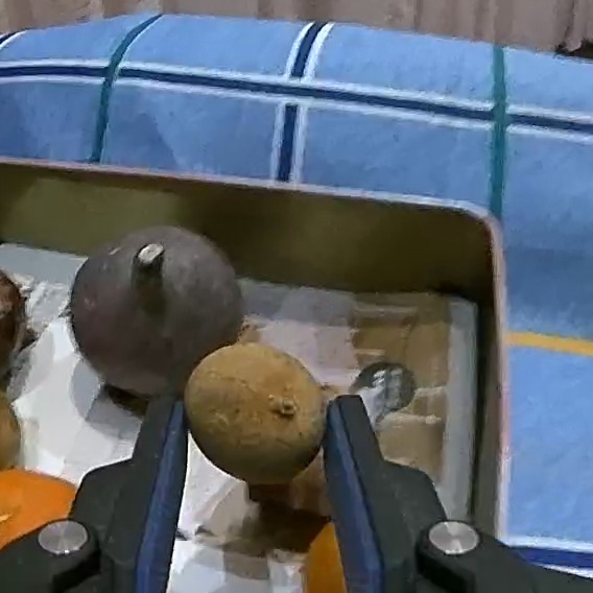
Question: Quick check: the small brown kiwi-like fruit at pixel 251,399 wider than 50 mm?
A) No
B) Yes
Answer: A)

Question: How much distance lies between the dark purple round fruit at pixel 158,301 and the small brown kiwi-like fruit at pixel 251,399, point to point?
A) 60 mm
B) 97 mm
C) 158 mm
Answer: A)

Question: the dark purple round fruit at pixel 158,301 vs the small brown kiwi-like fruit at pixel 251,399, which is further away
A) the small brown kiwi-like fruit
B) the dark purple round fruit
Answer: B)

